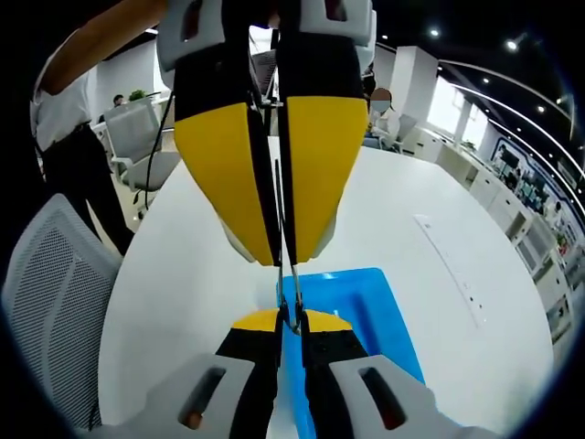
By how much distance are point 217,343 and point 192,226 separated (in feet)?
0.634

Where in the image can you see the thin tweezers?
(297,285)

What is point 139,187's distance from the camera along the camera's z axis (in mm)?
892

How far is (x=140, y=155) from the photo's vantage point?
107.9 cm

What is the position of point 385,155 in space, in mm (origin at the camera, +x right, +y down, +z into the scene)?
(373, -277, 693)

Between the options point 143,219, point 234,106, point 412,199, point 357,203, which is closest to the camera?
point 234,106

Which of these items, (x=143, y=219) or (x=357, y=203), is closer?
(x=143, y=219)

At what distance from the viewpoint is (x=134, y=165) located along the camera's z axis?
3.344 feet

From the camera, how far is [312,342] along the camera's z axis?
0.235 ft

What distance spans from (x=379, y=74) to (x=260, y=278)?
4885 mm

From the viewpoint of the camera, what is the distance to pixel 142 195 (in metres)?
1.277

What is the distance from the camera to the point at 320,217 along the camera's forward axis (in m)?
0.053

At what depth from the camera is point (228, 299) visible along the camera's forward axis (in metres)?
0.209

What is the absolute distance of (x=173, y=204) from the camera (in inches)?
12.69

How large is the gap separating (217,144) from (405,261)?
0.332 metres

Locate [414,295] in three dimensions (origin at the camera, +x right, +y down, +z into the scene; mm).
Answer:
(182, 109, 236)

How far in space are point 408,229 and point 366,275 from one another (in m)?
0.221

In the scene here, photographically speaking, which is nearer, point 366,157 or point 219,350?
point 219,350
